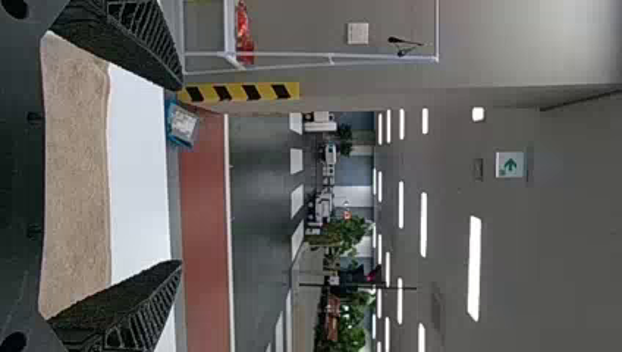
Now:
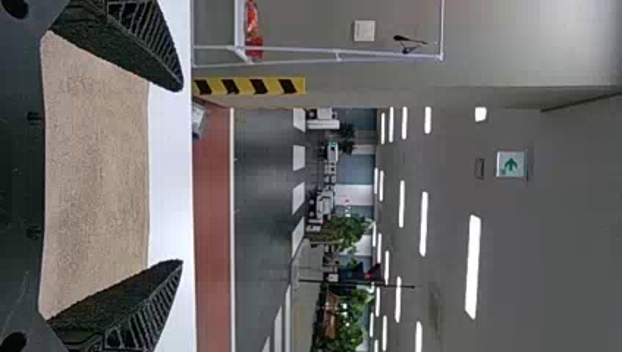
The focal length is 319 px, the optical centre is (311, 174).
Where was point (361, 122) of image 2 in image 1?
[358, 123]
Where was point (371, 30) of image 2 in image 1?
[365, 32]
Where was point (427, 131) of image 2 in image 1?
[425, 131]
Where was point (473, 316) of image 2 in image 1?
[475, 317]
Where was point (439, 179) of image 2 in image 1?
[438, 180]
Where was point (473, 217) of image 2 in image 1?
[473, 218]
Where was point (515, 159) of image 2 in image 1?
[515, 159]
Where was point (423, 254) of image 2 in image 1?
[424, 255]
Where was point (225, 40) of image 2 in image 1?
[215, 46]
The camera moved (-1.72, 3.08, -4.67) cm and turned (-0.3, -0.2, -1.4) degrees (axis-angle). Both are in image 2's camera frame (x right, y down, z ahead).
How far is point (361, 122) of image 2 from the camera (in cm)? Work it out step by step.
Match in image 1: (358, 123)
Lens distortion: small
Corrected for the turn = (358, 123) rotated by (0.3, 0.2, 1.4) degrees = (360, 122)
Parallax in x = 360 − 361 = -1 px, too small to triangulate
Depth ≈ 1181.2 cm
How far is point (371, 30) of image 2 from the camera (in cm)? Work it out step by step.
Match in image 1: (365, 32)
Lens distortion: small
Corrected for the turn = (365, 32) rotated by (0.3, 0.2, 1.4) degrees = (370, 31)
Parallax in x = 370 − 371 = -1 px, too small to triangulate
Depth ≈ 193.9 cm
